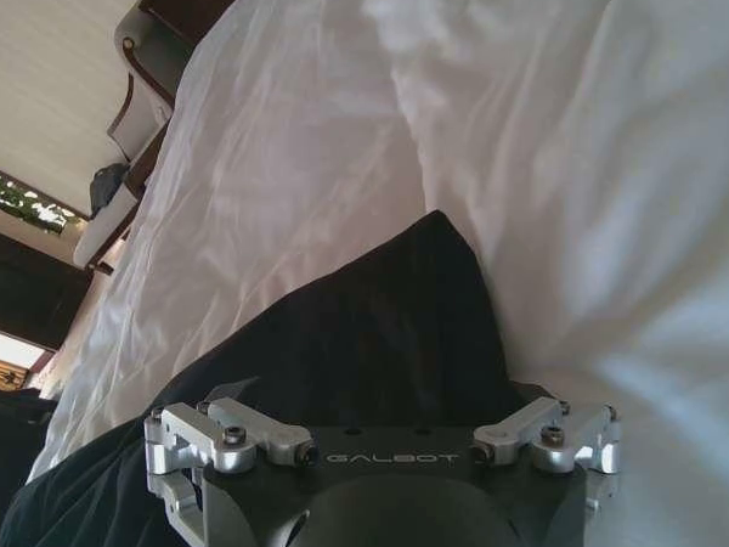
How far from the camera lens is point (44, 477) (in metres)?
0.425

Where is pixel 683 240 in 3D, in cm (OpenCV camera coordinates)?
(10.8, -1.1, 16.2)

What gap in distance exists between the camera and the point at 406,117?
35.6 cm

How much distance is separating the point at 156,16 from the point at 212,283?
2.851 metres

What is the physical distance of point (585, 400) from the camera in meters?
0.169

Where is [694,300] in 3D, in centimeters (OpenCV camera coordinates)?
(10.6, 0.9, 15.3)

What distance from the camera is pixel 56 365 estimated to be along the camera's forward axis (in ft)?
13.094

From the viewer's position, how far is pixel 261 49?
0.772 meters

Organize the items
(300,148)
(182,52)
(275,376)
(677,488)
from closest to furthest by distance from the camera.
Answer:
(677,488) → (275,376) → (300,148) → (182,52)

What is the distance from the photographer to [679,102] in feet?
0.601

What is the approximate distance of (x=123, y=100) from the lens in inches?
136.01

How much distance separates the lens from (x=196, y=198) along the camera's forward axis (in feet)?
2.042

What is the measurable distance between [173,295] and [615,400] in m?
0.465

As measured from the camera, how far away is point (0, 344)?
4.076 meters

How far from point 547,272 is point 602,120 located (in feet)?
0.237

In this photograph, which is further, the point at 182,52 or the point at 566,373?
the point at 182,52

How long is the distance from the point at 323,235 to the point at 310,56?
0.286 metres

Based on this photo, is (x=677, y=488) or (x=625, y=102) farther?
(x=625, y=102)

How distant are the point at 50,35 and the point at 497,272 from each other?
3951 millimetres

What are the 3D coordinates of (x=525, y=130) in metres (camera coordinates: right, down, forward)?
(0.081, -0.071, 0.240)

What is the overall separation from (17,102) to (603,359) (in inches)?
172.00

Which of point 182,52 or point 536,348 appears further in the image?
point 182,52

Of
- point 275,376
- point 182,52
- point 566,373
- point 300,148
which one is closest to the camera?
point 566,373
